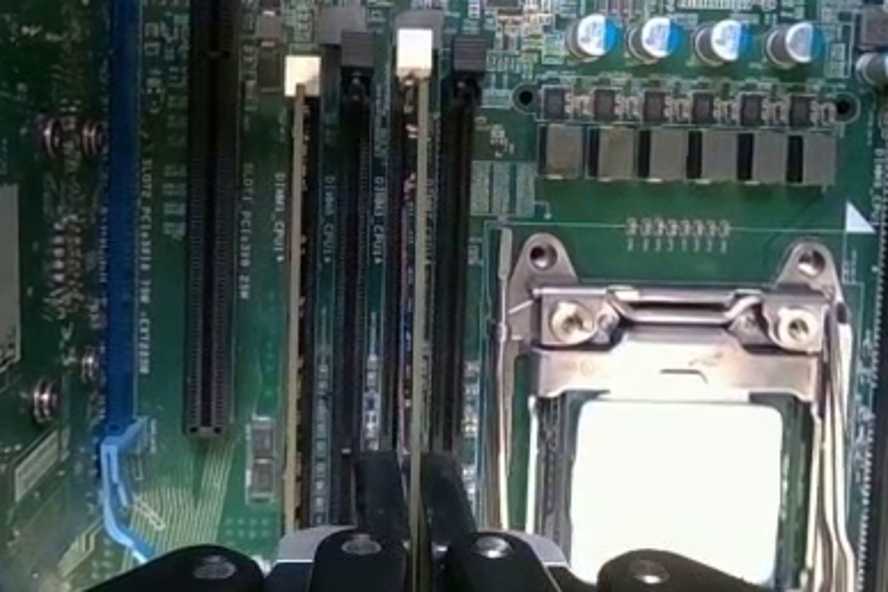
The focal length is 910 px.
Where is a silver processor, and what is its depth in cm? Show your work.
Pixel: (707, 480)
Edges: (569, 488), (780, 494)
Size in pixels = √((780 − 569)² + (494 − 488)²) = 211 px
True size ≈ 4.4 cm
Distance from the camera = focal length × true size ÷ size in pixels = 910 × 4.4 ÷ 211 = 19.0 cm
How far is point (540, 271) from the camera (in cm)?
18.5
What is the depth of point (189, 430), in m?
0.185
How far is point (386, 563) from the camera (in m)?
0.106
